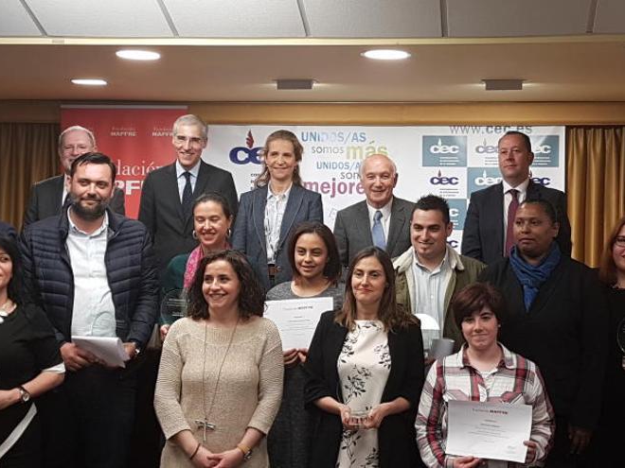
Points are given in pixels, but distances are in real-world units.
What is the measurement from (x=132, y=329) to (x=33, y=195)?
1.24 meters

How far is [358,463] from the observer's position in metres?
4.26

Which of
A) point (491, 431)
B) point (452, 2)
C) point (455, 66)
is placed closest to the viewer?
point (491, 431)

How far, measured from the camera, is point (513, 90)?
722 cm

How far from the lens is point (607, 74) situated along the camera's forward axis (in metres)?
6.60

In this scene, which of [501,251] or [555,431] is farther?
[501,251]

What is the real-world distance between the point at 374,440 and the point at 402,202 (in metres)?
1.55

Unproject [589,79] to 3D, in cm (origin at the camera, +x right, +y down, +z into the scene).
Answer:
(181, -101, 688)

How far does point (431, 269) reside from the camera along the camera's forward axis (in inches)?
189

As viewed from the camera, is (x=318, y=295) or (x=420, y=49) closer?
(x=318, y=295)

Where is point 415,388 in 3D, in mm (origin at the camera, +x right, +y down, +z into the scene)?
(422, 634, 4332)

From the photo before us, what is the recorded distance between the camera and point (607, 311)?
4.51 meters

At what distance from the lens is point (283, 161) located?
18.0 ft

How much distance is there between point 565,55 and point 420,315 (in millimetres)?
2090

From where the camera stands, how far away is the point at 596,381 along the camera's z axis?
14.6 ft

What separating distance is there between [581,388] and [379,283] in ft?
3.19

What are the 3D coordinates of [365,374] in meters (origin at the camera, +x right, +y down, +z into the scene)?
(0.21, 0.58, 4.30)

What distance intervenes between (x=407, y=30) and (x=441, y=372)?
2032mm

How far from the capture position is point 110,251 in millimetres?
4806

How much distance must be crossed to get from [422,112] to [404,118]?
146 millimetres

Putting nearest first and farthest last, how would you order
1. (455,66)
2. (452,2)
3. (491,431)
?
(491,431), (452,2), (455,66)

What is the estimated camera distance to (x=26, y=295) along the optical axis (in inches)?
181

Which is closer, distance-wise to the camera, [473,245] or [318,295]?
[318,295]
